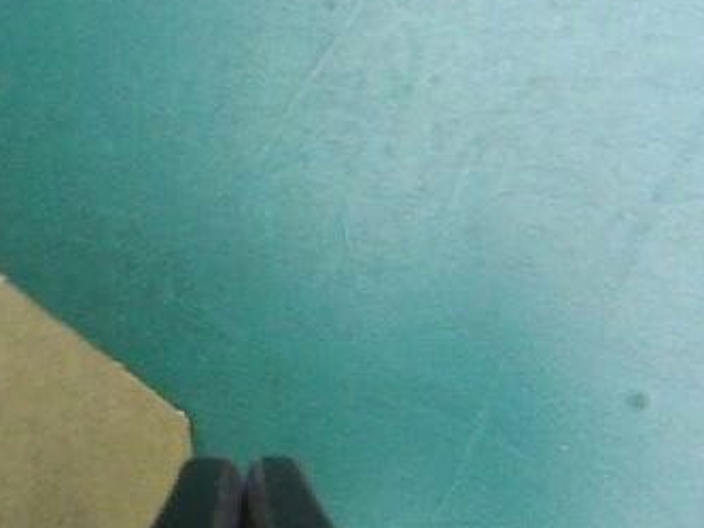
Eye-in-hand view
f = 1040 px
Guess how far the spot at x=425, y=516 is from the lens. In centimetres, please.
That's 25.4 centimetres.

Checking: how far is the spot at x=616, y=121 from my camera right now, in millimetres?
Its depth is about 250 millimetres.

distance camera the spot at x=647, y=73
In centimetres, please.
24.9 centimetres or so.

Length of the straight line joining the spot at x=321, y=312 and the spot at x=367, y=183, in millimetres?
Around 34 millimetres.

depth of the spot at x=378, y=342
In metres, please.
Approximately 0.256 metres.

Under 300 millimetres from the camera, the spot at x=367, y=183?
Yes

